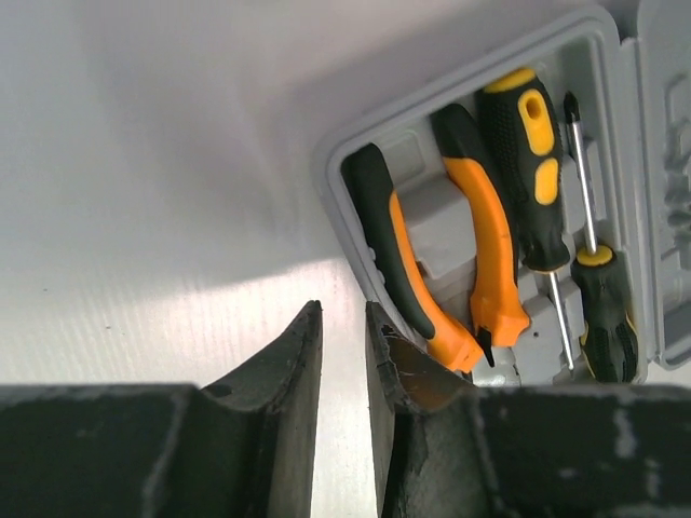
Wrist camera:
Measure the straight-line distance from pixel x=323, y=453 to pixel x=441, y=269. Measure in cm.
11.4
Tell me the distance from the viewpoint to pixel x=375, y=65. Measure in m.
0.148
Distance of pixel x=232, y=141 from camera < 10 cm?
no
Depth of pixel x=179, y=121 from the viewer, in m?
0.136
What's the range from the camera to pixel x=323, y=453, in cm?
20.8
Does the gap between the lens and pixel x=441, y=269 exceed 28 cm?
no
